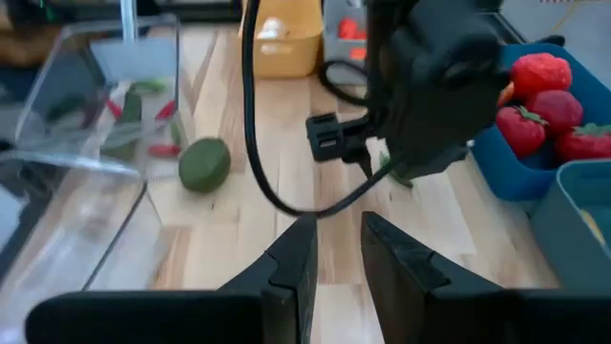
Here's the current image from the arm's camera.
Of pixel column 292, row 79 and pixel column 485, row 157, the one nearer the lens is pixel column 485, row 157.
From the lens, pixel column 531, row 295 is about 3.6 centimetres away.
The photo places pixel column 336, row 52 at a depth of 47.4 centimetres.
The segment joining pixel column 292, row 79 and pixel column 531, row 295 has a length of 53.1 centimetres.
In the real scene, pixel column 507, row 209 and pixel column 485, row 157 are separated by 7.0 centimetres, point to point.
